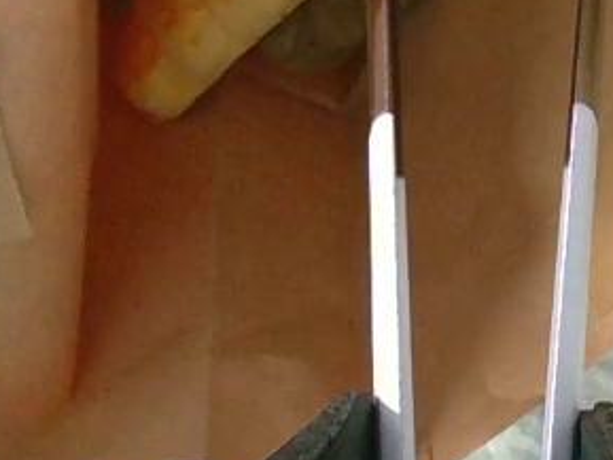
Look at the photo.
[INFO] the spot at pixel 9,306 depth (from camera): 25.9 cm
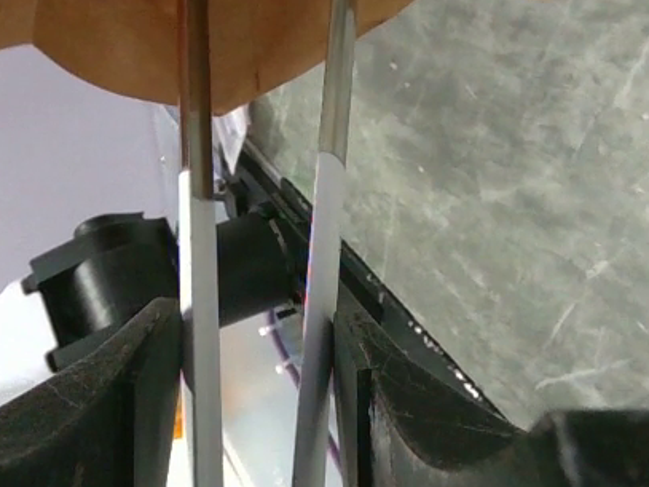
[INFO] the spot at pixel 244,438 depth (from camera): 73.6 cm
